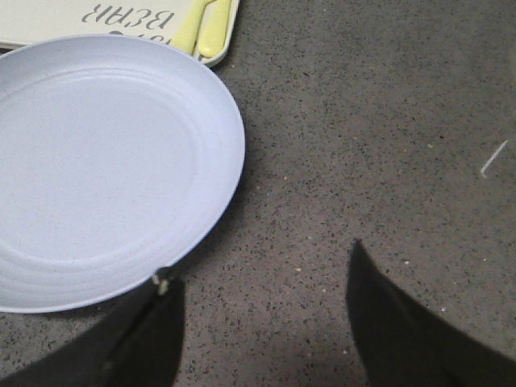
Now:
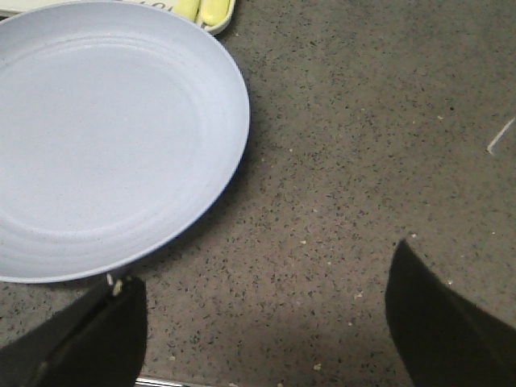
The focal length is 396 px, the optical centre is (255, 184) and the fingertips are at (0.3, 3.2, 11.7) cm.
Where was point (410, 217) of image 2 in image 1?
[403, 244]
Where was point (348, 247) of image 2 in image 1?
[342, 274]
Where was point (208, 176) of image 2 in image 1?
[205, 204]
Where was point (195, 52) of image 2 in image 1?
[192, 84]
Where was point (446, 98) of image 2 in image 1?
[435, 127]
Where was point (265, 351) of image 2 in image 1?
[260, 380]
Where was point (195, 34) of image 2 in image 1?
[192, 66]
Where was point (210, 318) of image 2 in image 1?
[206, 347]
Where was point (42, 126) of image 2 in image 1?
[41, 155]
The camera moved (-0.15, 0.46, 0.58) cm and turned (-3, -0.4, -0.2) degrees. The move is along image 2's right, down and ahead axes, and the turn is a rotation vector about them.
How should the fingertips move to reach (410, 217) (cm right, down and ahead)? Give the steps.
Match in image 1: (403, 244)
Lens distortion: small
Without the rotation = (403, 244) rotated by (3, 0.4, 0.2) degrees = (405, 224)
Parallax in y = 224 - 217 = 7 px, too small to triangulate
Estimated depth ≈ 26.4 cm
Right of the camera = (x - centre x) · depth / focal length = (410 - 255) · 26.4 / 396 = 10.3 cm
Down from the camera = (y - centre y) · depth / focal length = (217 - 184) · 26.4 / 396 = 2.2 cm
Offset = (right, down, depth) - fingertips = (10.3, 2.2, 26.4) - (0.3, 3.2, 11.7) = (10.0, -1.0, 14.7) cm
Between the fingers? no
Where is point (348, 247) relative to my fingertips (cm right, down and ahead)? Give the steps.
Match in image 1: (342, 274)
Lens distortion: small
Without the rotation = (342, 274) rotated by (3, 0.4, 0.2) degrees = (344, 253)
Parallax in y = 253 - 247 = 6 px, too small to triangulate
Estimated depth ≈ 25.2 cm
Right of the camera = (x - centre x) · depth / focal length = (348 - 255) · 25.2 / 396 = 5.9 cm
Down from the camera = (y - centre y) · depth / focal length = (247 - 184) · 25.2 / 396 = 4.0 cm
Offset = (right, down, depth) - fingertips = (5.9, 4.0, 25.2) - (0.3, 3.2, 11.7) = (5.6, 0.8, 13.5) cm
Between the fingers? no
